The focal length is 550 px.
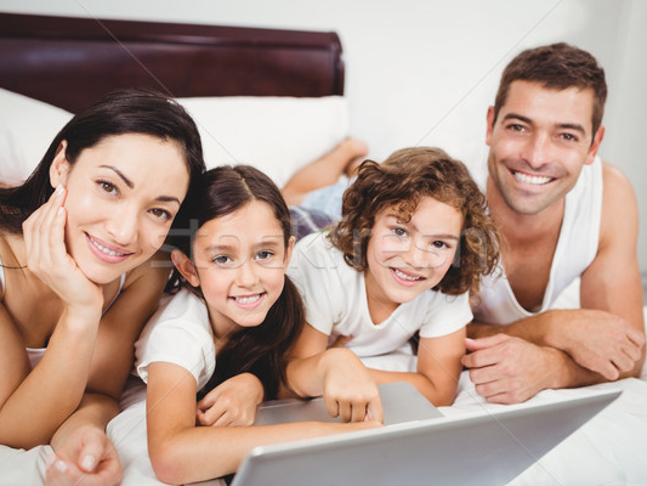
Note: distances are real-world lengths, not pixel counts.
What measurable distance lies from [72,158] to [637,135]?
5.83 ft

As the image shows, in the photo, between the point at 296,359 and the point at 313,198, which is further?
the point at 313,198

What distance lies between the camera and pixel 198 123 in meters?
1.30

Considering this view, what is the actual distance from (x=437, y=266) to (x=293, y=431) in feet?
1.20

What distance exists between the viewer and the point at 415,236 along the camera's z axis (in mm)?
891

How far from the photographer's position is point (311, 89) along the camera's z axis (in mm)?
1697

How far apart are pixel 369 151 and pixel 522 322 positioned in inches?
32.9

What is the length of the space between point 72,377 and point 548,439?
62 cm

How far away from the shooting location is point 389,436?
53 centimetres

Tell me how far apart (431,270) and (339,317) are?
21 cm

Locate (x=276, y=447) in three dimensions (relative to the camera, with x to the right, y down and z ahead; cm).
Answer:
(-4, 18, 48)

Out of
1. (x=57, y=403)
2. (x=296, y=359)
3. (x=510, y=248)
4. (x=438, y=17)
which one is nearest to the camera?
(x=57, y=403)

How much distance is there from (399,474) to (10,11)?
4.80 ft

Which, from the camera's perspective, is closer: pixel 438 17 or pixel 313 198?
pixel 313 198

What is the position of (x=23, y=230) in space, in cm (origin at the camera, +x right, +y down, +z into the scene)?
(-39, -2, 72)

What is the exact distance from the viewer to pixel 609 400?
67 cm

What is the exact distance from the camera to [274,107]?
57.4 inches

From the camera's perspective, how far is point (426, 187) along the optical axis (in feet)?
2.94

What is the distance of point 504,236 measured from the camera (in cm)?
116

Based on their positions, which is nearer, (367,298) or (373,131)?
(367,298)

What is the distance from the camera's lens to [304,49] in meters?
1.65

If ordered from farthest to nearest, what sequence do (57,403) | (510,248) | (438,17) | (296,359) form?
(438,17) > (510,248) > (296,359) > (57,403)

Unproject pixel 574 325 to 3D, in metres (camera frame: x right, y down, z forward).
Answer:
(0.47, 0.15, 1.04)
